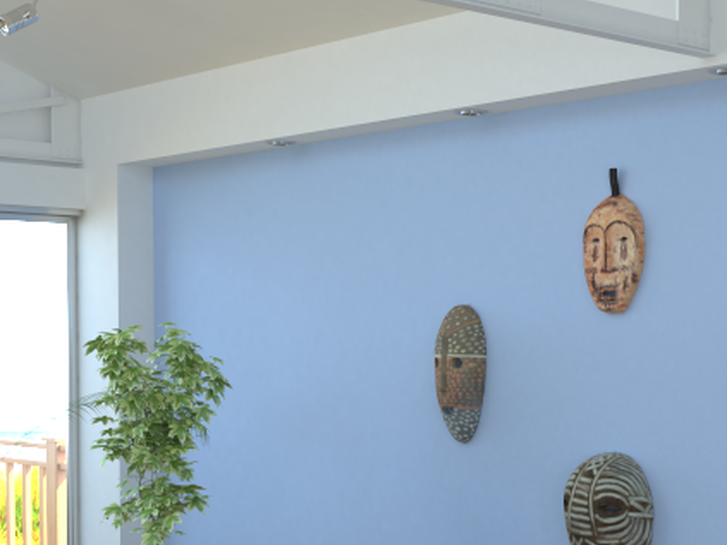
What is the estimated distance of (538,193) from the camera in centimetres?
565

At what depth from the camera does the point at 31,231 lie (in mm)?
7752

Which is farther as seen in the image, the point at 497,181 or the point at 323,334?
the point at 323,334

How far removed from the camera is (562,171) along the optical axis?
5557mm

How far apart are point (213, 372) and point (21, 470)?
7.56 ft

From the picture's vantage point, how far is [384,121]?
6.06 meters

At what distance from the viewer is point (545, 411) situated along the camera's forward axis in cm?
558

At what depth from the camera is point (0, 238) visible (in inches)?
301

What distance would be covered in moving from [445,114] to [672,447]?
1596 mm

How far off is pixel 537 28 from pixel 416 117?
0.74 meters

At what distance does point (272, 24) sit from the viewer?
632cm

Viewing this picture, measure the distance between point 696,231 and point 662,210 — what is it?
167 mm

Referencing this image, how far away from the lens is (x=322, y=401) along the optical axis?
6.62 m

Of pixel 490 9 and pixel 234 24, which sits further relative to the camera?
pixel 234 24

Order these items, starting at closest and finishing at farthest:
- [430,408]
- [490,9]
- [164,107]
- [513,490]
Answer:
[490,9], [513,490], [430,408], [164,107]

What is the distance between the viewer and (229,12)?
6337 mm

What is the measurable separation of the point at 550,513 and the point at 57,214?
131 inches

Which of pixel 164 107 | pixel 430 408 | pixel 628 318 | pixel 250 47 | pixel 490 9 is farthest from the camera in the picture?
pixel 164 107

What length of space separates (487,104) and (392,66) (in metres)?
0.55

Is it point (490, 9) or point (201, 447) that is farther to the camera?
point (201, 447)

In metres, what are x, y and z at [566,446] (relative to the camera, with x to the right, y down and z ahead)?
(0.74, 0.63, 5.50)

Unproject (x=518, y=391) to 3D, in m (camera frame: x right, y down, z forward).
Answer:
(0.58, 0.45, 5.70)

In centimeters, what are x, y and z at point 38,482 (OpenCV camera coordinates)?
(-162, 105, 771)
